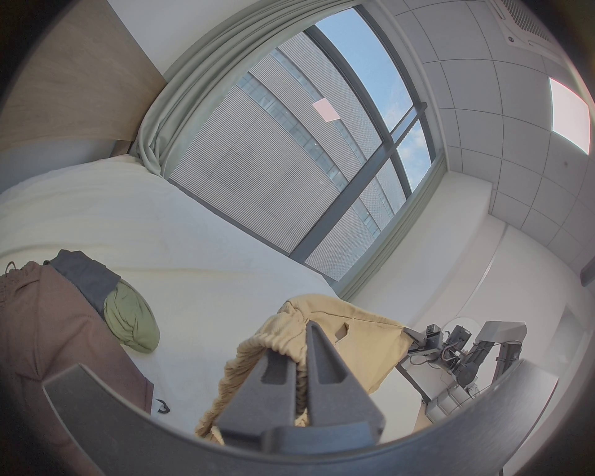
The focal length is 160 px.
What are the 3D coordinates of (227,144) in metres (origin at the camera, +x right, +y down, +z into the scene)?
(-0.477, -0.643, 0.953)

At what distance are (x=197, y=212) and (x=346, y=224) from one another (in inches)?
53.28

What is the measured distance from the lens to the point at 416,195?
1735mm

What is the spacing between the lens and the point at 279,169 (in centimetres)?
119.9

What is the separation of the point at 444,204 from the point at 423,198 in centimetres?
36.5

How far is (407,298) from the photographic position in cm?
165.5

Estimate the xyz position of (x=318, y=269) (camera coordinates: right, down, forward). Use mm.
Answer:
(232, 338, 1738)

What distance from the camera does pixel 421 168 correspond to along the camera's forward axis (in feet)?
5.99

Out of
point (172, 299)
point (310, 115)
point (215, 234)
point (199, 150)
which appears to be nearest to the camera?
point (172, 299)

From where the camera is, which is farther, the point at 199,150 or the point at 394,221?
the point at 394,221

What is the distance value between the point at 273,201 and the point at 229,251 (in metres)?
0.69

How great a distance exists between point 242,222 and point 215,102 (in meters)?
0.88

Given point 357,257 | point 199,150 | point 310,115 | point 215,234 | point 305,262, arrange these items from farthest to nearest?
point 357,257, point 305,262, point 310,115, point 199,150, point 215,234

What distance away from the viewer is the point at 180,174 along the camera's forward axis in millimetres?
897

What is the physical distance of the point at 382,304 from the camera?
5.938ft

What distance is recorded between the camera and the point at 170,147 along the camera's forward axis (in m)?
0.69

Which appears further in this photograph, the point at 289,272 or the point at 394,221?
the point at 394,221

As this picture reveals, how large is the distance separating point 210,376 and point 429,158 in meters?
3.11

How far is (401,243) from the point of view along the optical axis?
1.98m

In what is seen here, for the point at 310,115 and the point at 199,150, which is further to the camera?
the point at 310,115

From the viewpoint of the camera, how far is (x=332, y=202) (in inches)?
61.94

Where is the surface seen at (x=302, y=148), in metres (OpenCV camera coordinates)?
(0.045, -0.724, 1.189)

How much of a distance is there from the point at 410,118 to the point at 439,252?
5.508 feet
